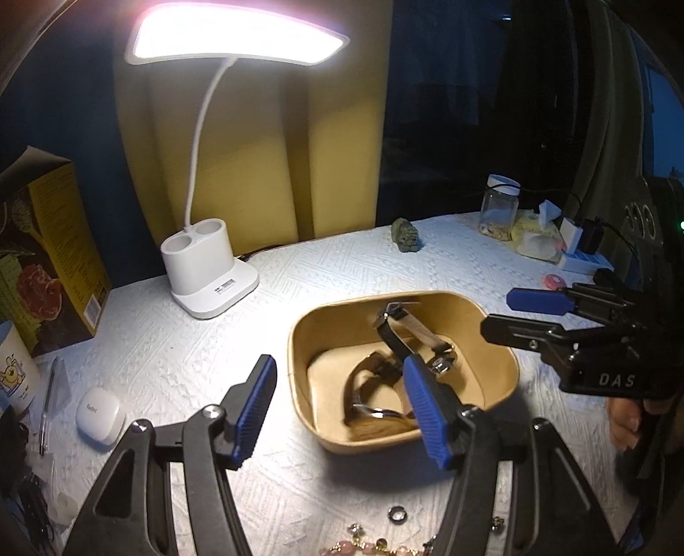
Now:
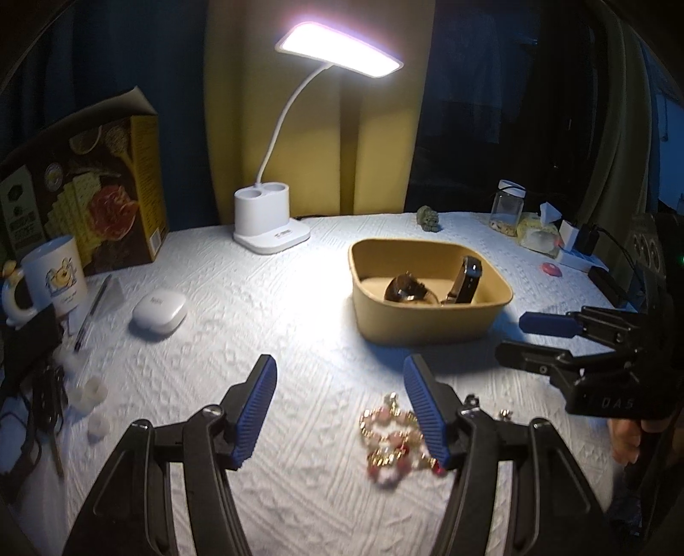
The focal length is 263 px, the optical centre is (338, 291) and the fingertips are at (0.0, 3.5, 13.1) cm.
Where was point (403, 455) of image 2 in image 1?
out of view
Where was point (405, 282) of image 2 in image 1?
[373, 364]
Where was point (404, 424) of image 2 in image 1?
[372, 553]
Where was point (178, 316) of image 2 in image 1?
[117, 423]
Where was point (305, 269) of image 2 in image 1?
[249, 340]
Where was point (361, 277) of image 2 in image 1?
[316, 357]
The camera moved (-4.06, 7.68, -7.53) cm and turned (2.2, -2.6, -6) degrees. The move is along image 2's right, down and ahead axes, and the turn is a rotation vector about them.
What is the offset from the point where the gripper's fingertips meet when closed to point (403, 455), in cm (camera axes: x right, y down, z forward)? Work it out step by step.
In image 1: out of view, so can't triangulate
Estimated depth ≈ 14.6 cm
Right of the camera ≈ 4.4 cm
Down from the camera ≈ 10.9 cm
Offset = (right, down, depth) − fingertips = (4.4, 10.9, 14.6) − (0.0, 3.5, 13.1) = (4.4, 7.4, 1.5) cm
Between the fingers? no
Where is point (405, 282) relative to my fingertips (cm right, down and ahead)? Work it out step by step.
In image 1: (373, 364)
Lens distortion: small
Corrected for the turn = (373, 364) rotated by (-2.2, 2.6, 6) degrees = (377, 379)
Disparity in y = 379 − 282 = 97 px
Pixels from centre = 379 − 291 = 88 px
Depth = (focal length × move down − pixels from centre × move ahead) ÷ disparity = (263 × 7.68 − 88 × (-7.53)) ÷ 97 = (2019.84 − (-662.64)) ÷ 97 = 2682.48 ÷ 97 = 27.7 cm
Right of the camera ≈ 7.3 cm
Down from the camera ≈ -1.0 cm
Offset = (right, down, depth) − fingertips = (7.3, -1.0, 27.7) − (0.0, 3.5, 13.1) = (7.3, -4.5, 14.6) cm
Between the fingers? no
